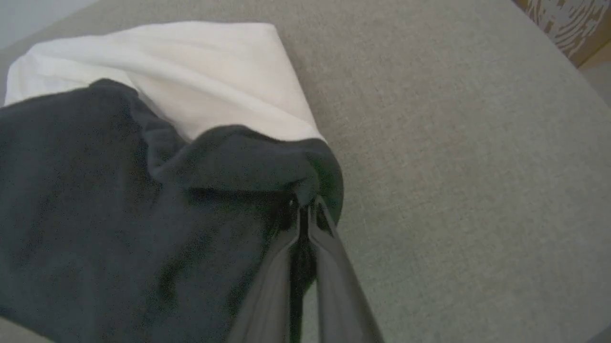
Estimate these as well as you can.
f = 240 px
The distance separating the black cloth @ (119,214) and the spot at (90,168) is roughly 4 cm.
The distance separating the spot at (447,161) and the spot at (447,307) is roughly 8 cm.
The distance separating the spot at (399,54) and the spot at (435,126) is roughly 6 cm.
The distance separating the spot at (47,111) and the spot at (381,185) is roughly 23 cm.
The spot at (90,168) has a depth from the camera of 15 cm.
